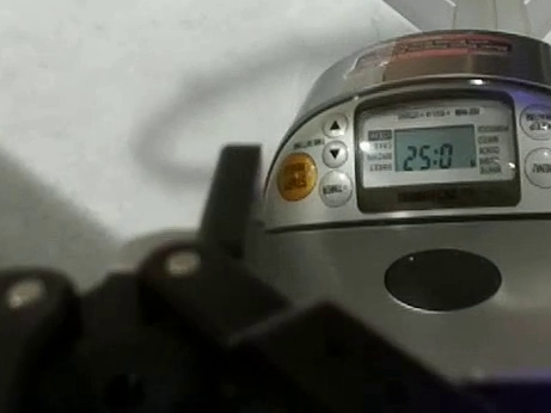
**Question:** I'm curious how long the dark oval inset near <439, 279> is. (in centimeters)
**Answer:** 6

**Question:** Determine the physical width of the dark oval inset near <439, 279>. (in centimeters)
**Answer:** 3

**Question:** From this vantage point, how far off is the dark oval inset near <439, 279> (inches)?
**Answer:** 18

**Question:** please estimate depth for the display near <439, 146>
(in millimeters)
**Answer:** 461

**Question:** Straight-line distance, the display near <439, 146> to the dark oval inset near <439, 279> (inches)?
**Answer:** 3

